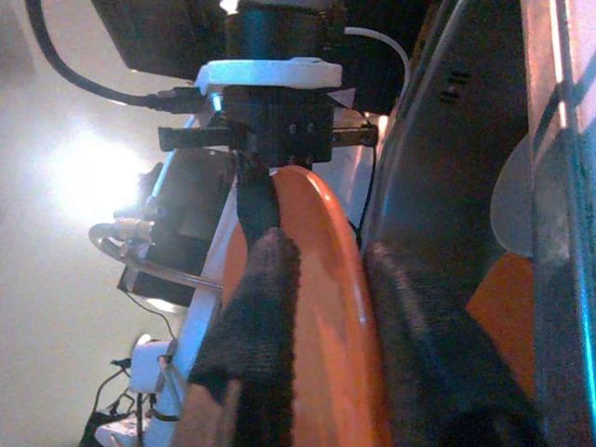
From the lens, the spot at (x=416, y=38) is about 45.2 centimetres away.
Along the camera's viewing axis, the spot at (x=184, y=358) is 52.4 centimetres out.
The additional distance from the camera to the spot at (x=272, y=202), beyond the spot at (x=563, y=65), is 6.0 centimetres.
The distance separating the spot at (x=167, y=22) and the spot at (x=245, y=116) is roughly 41.9 centimetres.
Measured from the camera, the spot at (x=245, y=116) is 19.4 centimetres away.
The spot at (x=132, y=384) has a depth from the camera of 51.0 centimetres.
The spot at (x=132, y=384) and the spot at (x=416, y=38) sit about 58.0 centimetres from each other.
